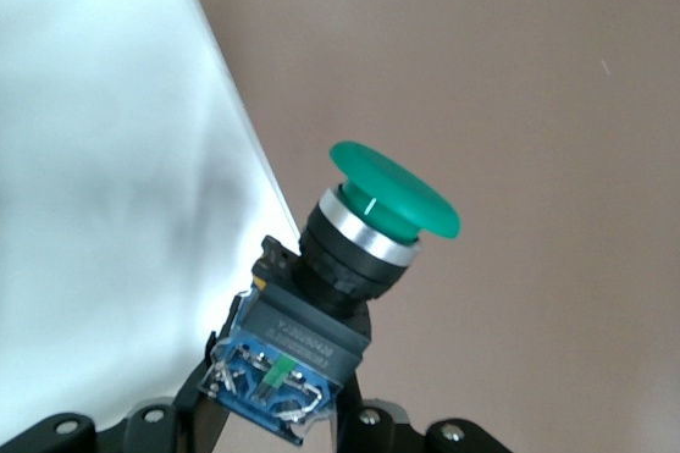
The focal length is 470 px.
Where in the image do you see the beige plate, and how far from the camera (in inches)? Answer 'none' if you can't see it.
none
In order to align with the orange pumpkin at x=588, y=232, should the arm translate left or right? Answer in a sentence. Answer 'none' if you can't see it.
none
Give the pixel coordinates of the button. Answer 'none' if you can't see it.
x=390, y=202
